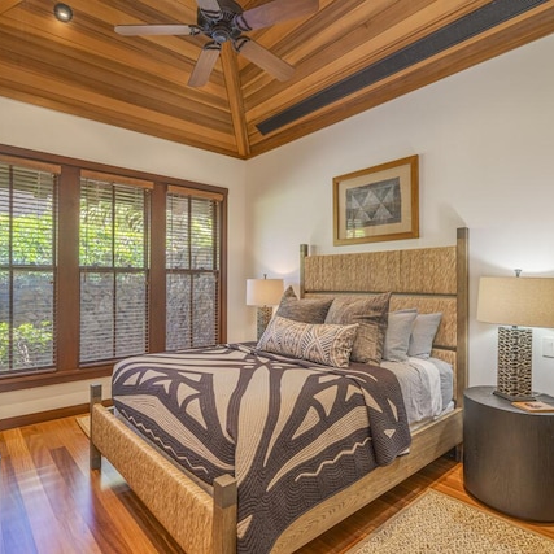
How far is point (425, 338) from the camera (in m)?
2.854
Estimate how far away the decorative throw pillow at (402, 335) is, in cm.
275.0
